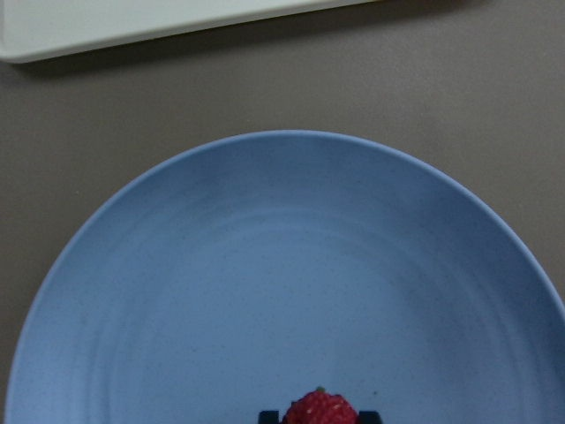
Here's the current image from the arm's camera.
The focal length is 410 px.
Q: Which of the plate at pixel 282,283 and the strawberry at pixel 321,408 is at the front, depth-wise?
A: the strawberry
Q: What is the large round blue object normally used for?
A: It is normally used for holding or serving food.
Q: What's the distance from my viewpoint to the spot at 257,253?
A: 0.188 meters
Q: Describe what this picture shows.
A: A red, bumpy object is between dark gripper tips over a round blue plate on a grey-brown surface, with part of a white tray-like object at the top.
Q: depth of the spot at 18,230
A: 0.207 meters
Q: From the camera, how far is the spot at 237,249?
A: 0.190 meters
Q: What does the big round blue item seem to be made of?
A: Probably plastic
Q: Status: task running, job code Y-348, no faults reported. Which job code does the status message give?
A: The job code is Y-348.
